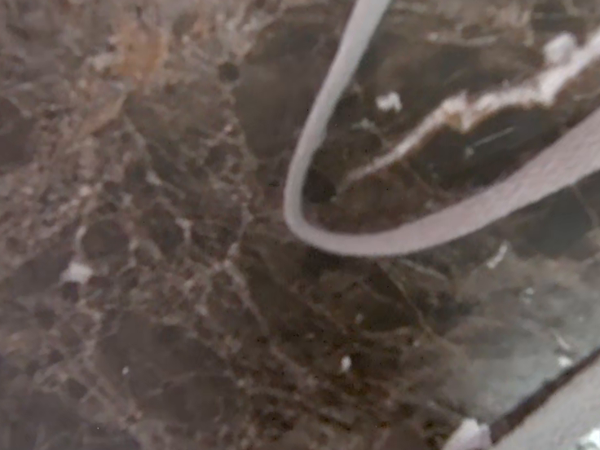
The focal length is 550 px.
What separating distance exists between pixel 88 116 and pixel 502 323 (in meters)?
0.073

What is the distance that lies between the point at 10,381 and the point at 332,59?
7.5 cm

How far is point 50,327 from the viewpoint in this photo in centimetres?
9.7

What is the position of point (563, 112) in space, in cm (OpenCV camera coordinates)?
(4.1, -1.6, 8.1)

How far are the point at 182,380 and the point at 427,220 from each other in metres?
0.049

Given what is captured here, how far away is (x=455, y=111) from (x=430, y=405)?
46 millimetres

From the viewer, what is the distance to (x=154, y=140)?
0.296 ft

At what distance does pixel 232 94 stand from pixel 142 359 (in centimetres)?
4.5

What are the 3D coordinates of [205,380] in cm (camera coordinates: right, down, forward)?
(-1.6, 2.5, 9.5)

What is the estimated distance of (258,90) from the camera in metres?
0.087

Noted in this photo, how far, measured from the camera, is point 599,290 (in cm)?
8.4

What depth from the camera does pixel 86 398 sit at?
9.9cm

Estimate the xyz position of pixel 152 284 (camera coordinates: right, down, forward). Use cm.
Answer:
(-2.4, 0.9, 9.4)

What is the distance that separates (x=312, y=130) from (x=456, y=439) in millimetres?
54

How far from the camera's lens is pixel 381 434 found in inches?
3.66

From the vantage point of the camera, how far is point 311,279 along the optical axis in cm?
9.0

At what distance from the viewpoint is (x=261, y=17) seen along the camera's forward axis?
0.279 ft

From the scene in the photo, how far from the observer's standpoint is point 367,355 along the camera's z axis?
9.1 centimetres
